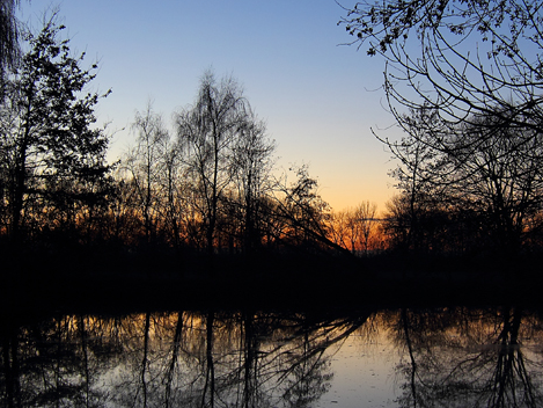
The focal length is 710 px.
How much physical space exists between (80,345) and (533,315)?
11.5m

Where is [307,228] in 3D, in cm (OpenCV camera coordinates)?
(117, 79, 2266)

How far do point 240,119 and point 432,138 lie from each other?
24063 mm

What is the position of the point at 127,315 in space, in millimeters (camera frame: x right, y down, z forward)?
(-3797, 2952, 19193)

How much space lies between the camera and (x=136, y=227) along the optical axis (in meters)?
32.5

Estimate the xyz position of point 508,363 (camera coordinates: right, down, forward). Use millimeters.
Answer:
(3579, 2393, 10557)

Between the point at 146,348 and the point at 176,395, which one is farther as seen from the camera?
the point at 146,348

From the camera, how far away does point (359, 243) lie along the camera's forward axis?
37627 millimetres

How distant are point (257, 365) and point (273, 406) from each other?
8.88ft

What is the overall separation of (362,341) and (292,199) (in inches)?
436

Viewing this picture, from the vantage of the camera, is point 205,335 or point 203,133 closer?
point 205,335

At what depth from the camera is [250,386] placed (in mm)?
9356

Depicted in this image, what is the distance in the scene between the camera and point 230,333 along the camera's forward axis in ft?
49.5

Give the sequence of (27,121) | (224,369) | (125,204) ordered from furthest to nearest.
1. (125,204)
2. (27,121)
3. (224,369)

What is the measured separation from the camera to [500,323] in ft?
53.9

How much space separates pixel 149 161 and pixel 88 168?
13.3 metres

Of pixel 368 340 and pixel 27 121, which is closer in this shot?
pixel 368 340

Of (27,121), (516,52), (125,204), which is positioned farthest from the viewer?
(125,204)

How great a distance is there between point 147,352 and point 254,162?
16590 millimetres

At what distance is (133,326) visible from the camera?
649 inches

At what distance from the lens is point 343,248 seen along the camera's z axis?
2342cm

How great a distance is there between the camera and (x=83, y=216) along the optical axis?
2139 centimetres

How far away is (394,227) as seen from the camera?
459 cm
